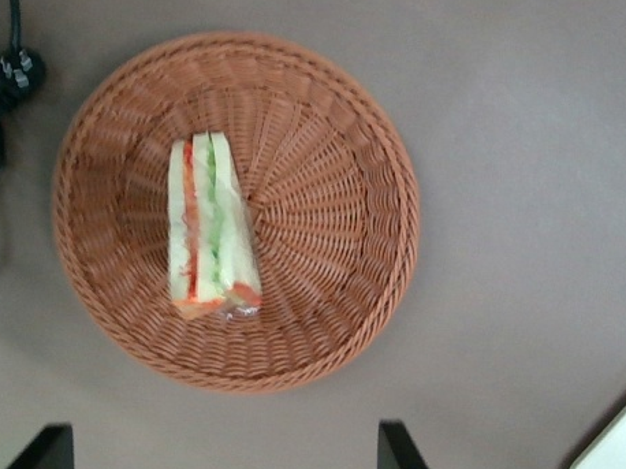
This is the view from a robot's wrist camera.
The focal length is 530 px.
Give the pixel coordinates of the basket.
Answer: (324, 324)
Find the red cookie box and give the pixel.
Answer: No red cookie box in view, so I can't say.
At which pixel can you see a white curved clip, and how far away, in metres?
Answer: I don't see the white curved clip anywhere in the frame.
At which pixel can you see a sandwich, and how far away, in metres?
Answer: (211, 226), 0.400m
